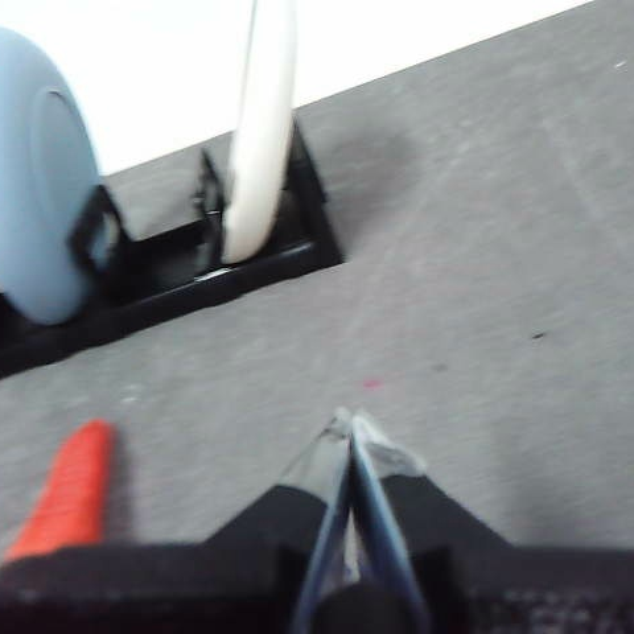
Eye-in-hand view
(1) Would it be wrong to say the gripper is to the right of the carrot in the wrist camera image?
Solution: no
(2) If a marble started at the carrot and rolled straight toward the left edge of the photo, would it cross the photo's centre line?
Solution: no
